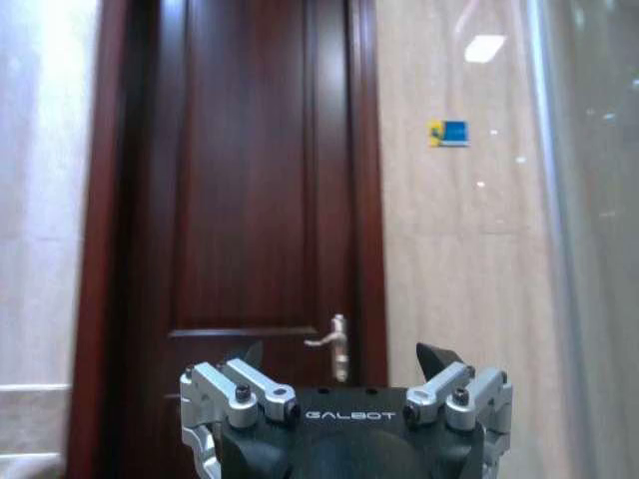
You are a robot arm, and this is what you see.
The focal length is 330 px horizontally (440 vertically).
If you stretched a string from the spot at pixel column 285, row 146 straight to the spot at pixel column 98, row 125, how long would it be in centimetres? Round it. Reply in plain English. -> Somewhere around 53 cm.
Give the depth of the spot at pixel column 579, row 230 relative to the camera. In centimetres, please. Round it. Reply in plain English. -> Roughly 96 cm from the viewpoint.
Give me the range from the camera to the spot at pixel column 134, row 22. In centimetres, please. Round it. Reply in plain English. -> Looks like 101 cm.
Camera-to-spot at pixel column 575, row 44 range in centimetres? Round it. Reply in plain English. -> Close to 104 cm.
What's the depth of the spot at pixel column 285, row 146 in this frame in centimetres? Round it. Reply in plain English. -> Roughly 107 cm.
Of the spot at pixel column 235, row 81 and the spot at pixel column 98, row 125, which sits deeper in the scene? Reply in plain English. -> The spot at pixel column 235, row 81.
